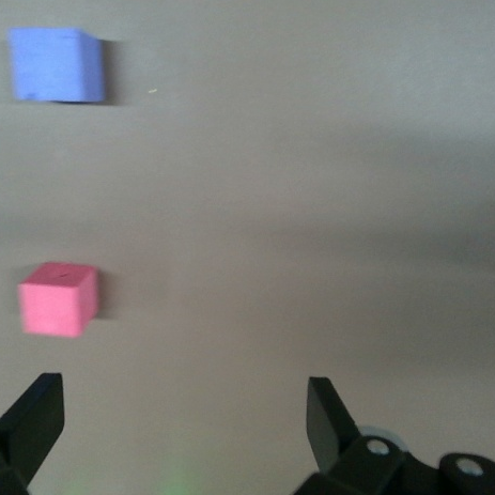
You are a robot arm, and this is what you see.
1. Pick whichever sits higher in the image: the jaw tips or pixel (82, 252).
Pixel (82, 252).
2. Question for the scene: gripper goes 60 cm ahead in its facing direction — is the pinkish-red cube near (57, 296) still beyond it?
No.
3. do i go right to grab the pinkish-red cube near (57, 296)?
No.
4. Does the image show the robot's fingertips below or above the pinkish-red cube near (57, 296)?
Below.
